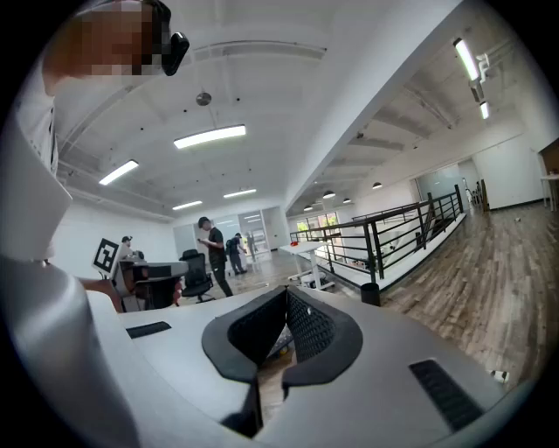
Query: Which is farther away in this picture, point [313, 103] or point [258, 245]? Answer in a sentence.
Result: My answer is point [258, 245].
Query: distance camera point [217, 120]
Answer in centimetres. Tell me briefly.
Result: Roughly 226 centimetres.
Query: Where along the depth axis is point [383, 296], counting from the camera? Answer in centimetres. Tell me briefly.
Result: Roughly 130 centimetres.
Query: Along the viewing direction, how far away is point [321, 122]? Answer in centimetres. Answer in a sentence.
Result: I'd say 179 centimetres.
